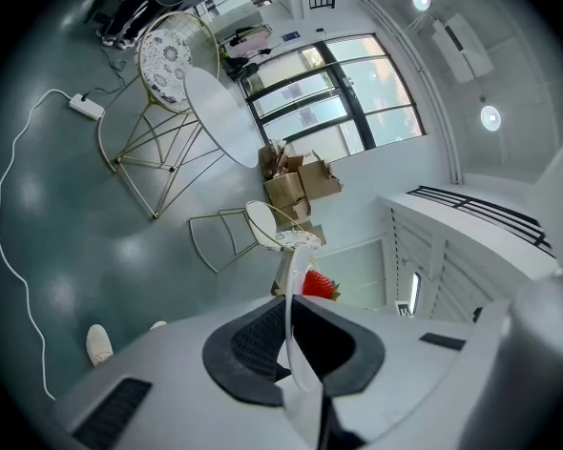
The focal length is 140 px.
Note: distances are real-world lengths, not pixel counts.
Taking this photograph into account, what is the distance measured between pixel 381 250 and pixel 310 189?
9.615 feet

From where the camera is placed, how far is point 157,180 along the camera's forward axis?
76.3cm

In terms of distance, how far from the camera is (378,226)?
11.614ft

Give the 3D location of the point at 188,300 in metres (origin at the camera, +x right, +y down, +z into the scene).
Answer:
(-0.574, 0.464, 0.744)

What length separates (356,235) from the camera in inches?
147.64

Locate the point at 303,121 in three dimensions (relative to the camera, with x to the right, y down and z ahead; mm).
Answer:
(561, -2689, 3246)

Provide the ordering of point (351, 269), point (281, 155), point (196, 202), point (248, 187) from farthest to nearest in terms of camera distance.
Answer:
point (351, 269)
point (281, 155)
point (248, 187)
point (196, 202)

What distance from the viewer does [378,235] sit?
11.941ft

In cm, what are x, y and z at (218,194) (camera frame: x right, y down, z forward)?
(-62.7, -29.7, 135.2)

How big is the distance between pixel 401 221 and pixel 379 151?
182.9 cm

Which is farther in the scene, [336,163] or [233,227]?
[336,163]

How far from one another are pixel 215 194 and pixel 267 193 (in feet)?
4.899

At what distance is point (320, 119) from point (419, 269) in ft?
14.115

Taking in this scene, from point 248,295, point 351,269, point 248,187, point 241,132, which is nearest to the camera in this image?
point 241,132

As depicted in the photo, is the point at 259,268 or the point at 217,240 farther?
the point at 259,268

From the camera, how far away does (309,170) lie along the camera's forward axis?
2876 mm

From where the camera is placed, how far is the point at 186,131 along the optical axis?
1.097 metres

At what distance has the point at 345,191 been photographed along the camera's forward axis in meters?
3.417

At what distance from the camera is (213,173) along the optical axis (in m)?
1.361

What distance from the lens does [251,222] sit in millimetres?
858

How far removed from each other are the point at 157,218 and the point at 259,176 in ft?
6.818

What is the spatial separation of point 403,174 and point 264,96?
4.229m

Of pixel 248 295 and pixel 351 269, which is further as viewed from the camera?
pixel 351 269
